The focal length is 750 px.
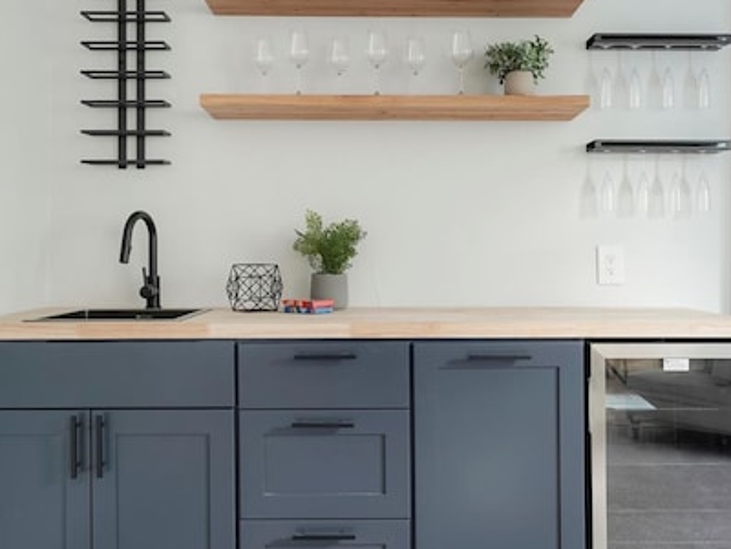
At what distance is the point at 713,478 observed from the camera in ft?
6.99

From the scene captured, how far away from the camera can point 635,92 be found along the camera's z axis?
2.74 m

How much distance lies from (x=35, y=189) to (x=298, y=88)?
101 cm

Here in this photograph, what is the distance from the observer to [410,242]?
276cm

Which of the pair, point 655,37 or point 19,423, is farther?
point 655,37

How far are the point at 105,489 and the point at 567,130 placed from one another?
1.97 metres

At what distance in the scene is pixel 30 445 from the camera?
6.84 feet

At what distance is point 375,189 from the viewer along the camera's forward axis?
276 cm

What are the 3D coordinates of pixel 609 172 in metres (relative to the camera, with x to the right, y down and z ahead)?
(0.90, -0.38, 2.75)

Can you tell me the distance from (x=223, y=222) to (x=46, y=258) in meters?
0.66

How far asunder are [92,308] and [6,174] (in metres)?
0.55

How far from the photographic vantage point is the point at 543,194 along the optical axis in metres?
2.76

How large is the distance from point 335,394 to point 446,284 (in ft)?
2.69

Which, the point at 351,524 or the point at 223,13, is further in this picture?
the point at 223,13

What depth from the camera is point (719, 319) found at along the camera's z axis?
84.3 inches

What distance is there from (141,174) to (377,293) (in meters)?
0.98

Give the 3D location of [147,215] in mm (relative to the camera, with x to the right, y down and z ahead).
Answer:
(-761, -208, 2599)

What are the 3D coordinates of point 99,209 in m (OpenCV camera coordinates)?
(-0.98, -0.24, 2.76)

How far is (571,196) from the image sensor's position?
2.75 meters

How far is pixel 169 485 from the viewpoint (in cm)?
210
